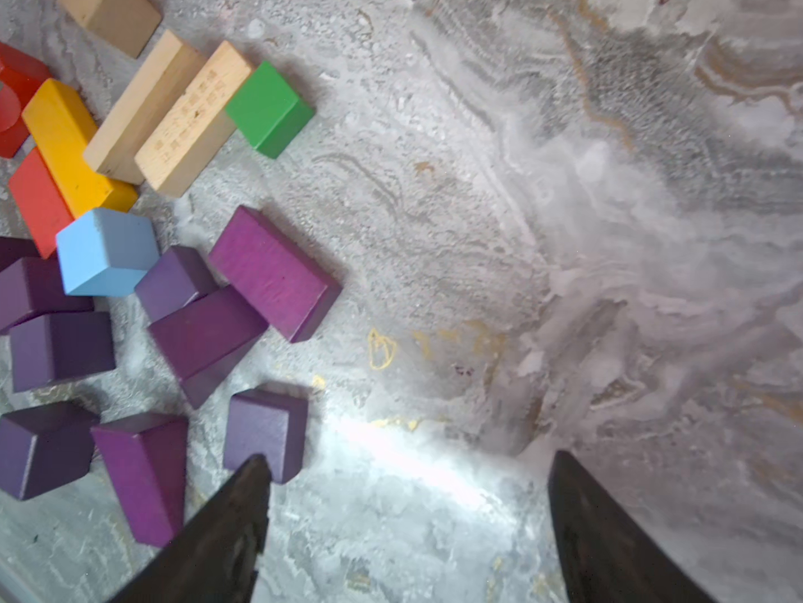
1. For the purple cube at x=41, y=452, the stationary target, which direction must the purple brick at x=281, y=281 be moved horizontally in the image?
Left
2. In the camera's frame, what displacement brings the tan block at x=172, y=65 to where the purple brick at x=281, y=281 is? Give left/right, up/down and forward/back. Give it in centimeters.
Right 5.9 centimetres; down 9.6 centimetres; back 2.0 centimetres
3. Someone wants to drag the purple brick at x=281, y=281 to the light blue block at x=108, y=253. Do they drag it right or left in the picture?
Left
4. Looking at the frame, which way is the purple cube at x=41, y=452 from the light blue block at x=108, y=253, up or down?
Down
